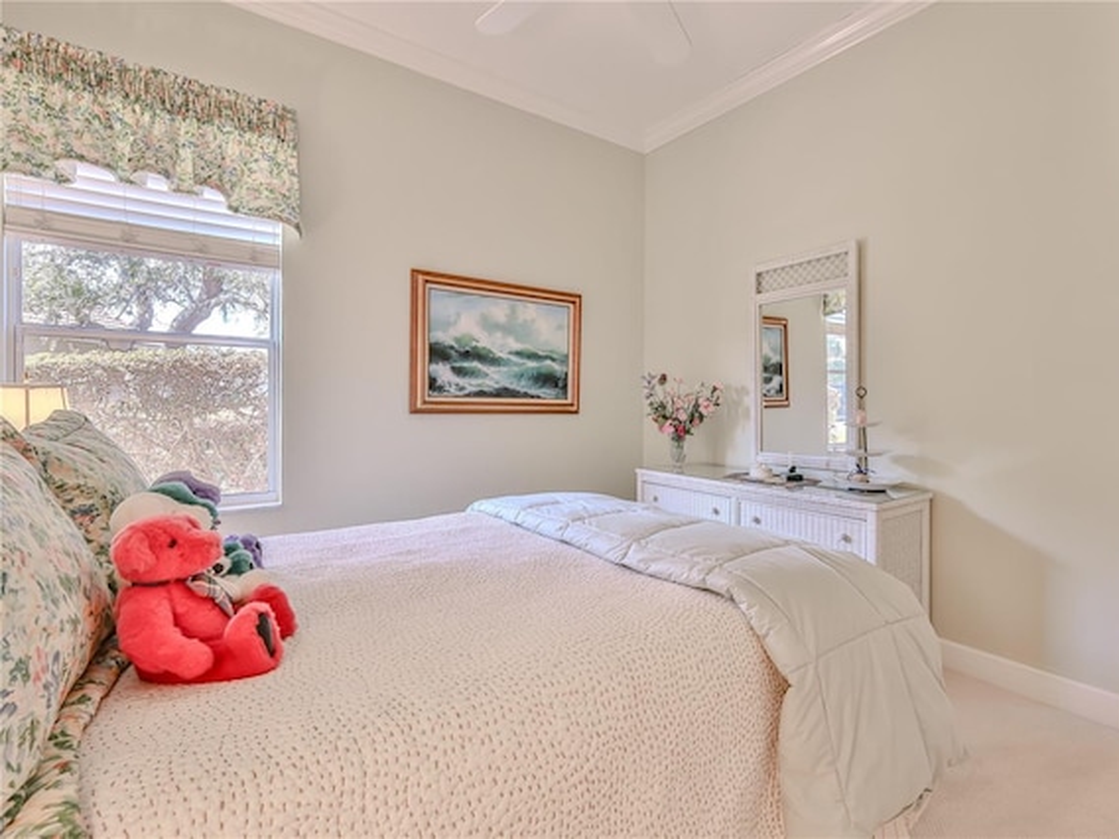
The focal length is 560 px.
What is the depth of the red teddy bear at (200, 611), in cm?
89.8
